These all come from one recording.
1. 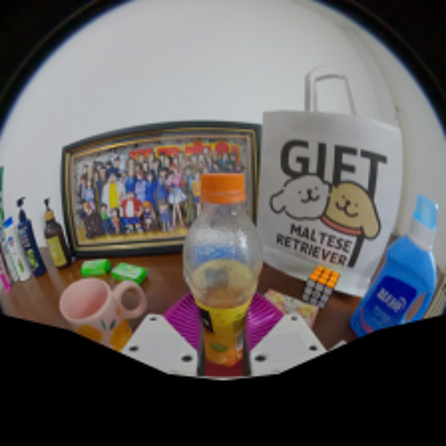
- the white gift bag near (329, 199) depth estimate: 27.2 cm.
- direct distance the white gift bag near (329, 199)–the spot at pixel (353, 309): 22.5 cm.
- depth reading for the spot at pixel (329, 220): 27.9 cm.
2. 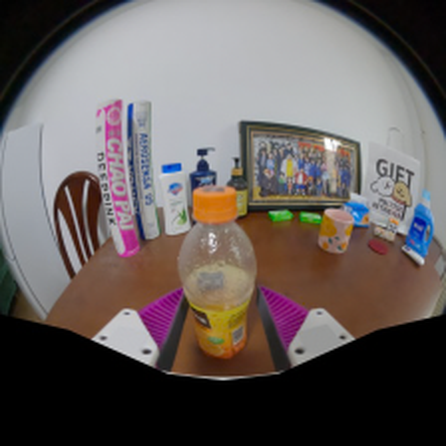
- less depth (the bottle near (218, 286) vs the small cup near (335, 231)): The bottle.
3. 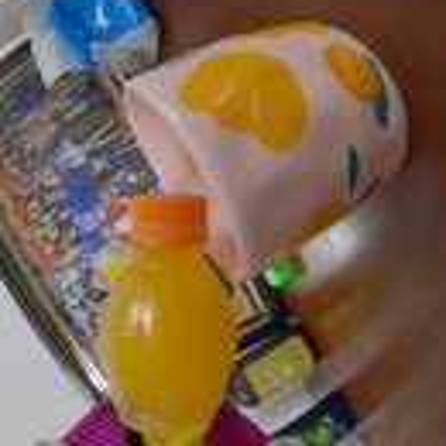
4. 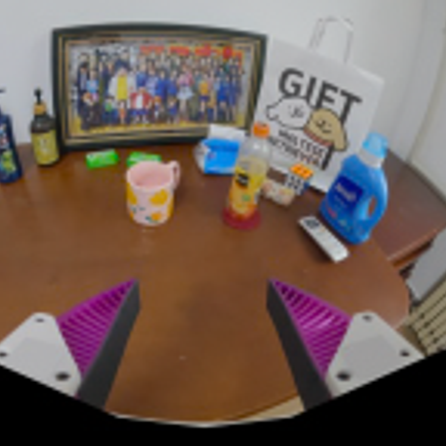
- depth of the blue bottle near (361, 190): 53.0 cm.
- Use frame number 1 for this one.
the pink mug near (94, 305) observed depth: 18.6 cm.
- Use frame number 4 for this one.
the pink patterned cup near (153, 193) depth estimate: 47.5 cm.
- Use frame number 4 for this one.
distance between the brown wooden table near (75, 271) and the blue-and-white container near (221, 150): 44.5 cm.
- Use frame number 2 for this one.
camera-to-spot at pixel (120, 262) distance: 37.7 cm.
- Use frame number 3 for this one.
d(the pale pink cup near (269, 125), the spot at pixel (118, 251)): 36.1 cm.
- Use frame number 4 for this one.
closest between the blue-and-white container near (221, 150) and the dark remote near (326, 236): The dark remote.
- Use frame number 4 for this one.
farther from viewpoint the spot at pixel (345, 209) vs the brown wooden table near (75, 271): The spot at pixel (345, 209).
